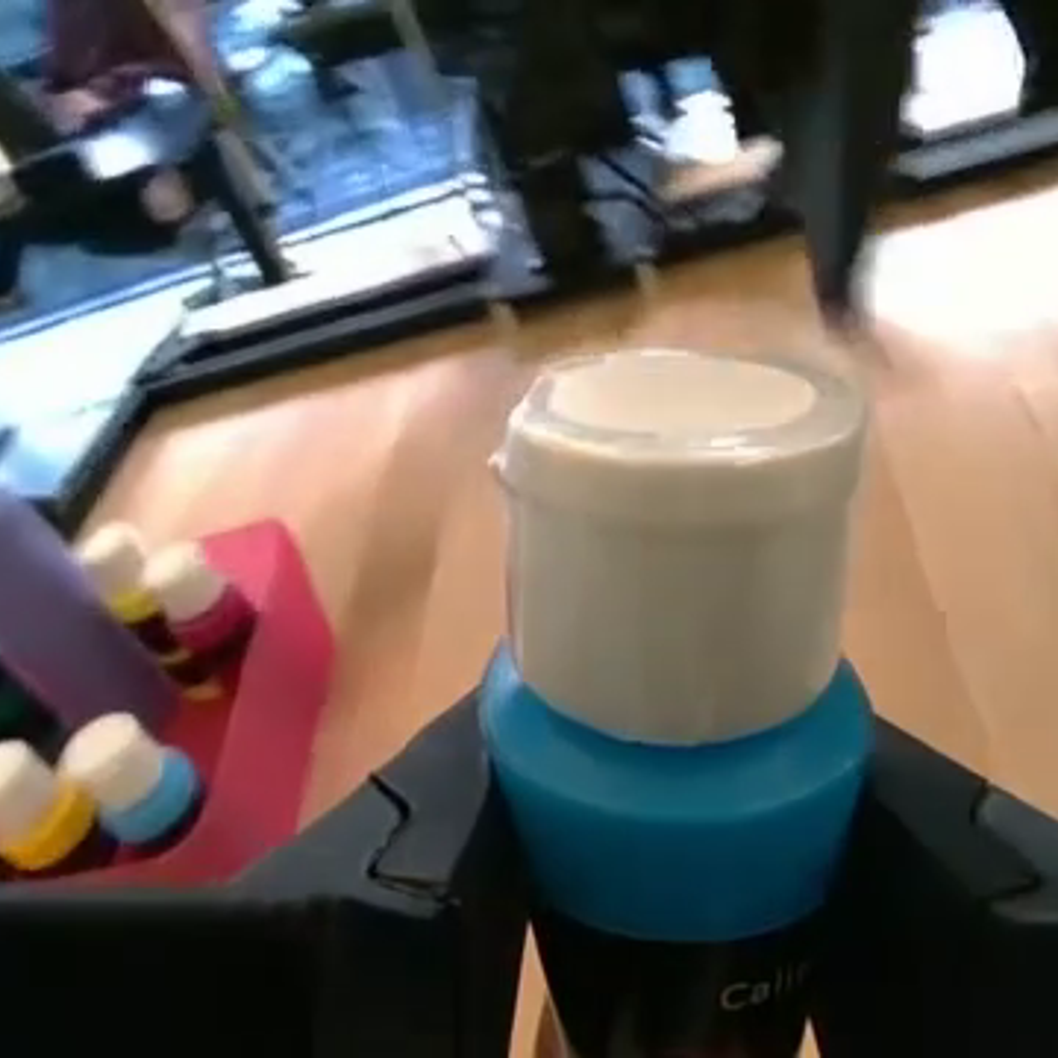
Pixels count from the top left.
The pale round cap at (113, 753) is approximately 3.3cm in width.
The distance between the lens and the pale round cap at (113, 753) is 31.9cm.
